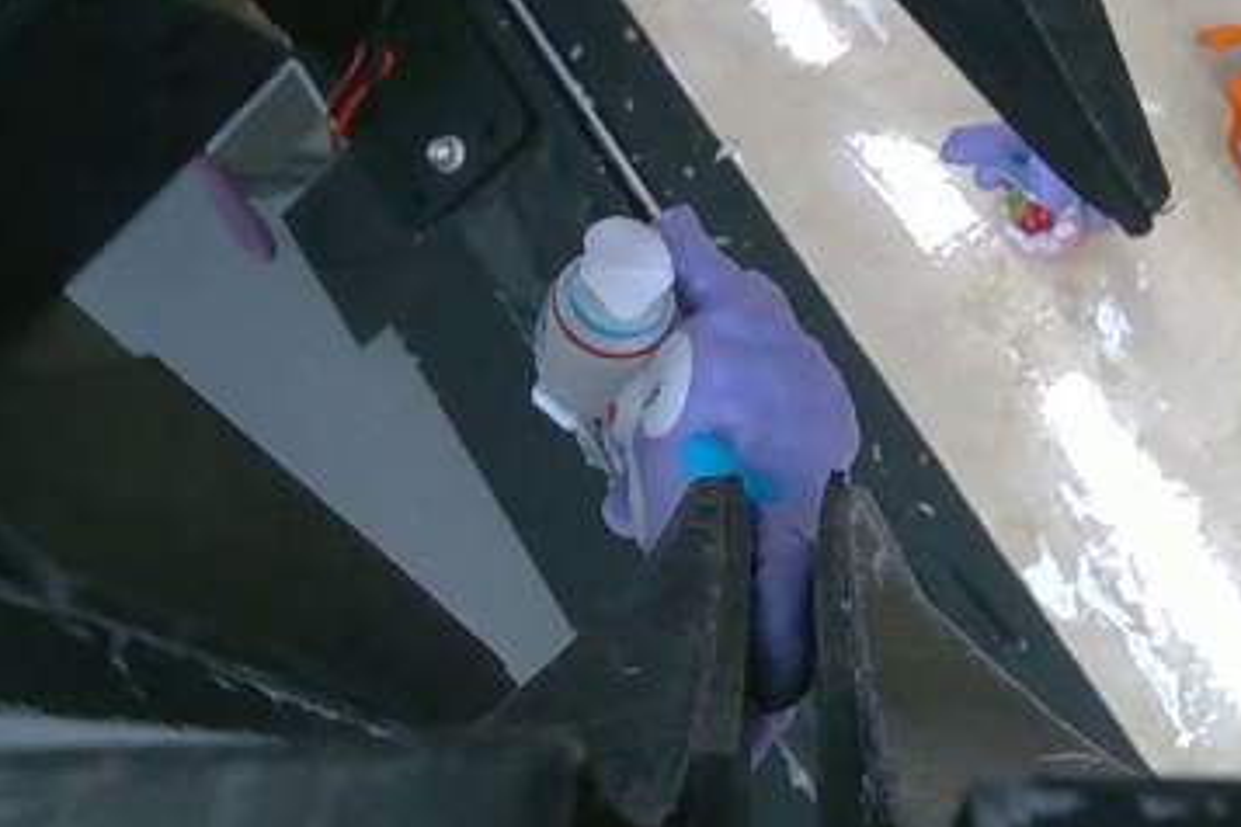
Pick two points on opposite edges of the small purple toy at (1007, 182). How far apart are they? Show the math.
Actual size ≈ 5.1 cm
Edges: (954, 132), (1076, 246)
Size in pixels = √((1076 − 954)² + (246 − 132)²) = 167 px
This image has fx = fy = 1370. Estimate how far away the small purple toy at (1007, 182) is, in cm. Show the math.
Distance from the camera = focal length × actual size / size in pixels = 1370 × 5.1 / 167 = 41.8 cm
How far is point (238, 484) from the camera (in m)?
0.144
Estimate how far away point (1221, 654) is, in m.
0.422
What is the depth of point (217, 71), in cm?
13.6
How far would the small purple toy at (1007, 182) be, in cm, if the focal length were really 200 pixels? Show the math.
Distance from the camera = focal length × actual size / size in pixels = 200 × 5.1 / 167 = 6.1 cm
